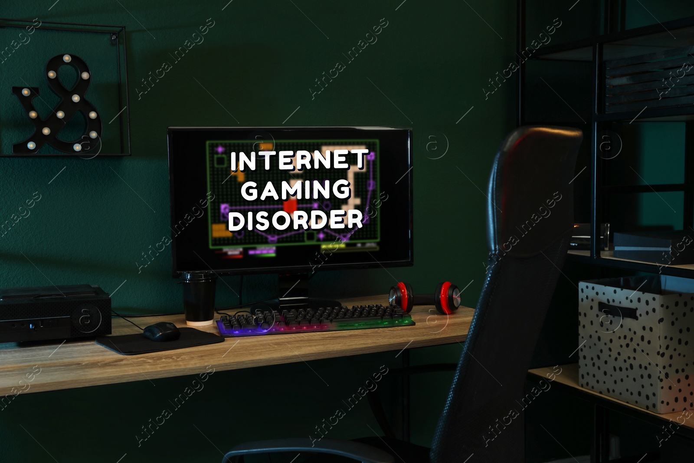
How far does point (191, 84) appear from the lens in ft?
6.46

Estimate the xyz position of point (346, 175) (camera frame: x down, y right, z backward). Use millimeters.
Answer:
(-175, -1, -1952)

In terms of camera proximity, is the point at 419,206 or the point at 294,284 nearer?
the point at 294,284

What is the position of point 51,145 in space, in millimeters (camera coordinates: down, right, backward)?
(-240, -825, -1745)

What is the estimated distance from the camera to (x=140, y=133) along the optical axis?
6.27 feet

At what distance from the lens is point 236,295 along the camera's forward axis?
2072 mm

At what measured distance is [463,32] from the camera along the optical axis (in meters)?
2.37

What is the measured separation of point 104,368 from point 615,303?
4.74 ft

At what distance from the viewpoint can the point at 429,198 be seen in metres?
2.34

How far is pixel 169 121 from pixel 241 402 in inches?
37.2

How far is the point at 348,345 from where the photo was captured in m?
1.51

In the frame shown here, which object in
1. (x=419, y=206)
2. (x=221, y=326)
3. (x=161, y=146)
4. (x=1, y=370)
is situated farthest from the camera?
(x=419, y=206)

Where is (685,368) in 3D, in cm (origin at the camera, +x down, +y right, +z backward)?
(39, 97, -180)

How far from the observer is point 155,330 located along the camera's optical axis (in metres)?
1.53

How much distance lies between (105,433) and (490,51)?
6.28ft

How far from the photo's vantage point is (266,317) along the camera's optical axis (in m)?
1.66

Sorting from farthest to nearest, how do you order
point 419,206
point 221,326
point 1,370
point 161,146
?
point 419,206
point 161,146
point 221,326
point 1,370

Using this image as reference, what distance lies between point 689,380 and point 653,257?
37 centimetres

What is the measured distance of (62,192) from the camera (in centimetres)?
183

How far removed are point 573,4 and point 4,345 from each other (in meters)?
2.35

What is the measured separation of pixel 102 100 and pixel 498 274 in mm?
1426

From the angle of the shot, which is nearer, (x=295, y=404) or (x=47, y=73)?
(x=47, y=73)

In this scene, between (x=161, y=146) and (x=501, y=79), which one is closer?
(x=161, y=146)
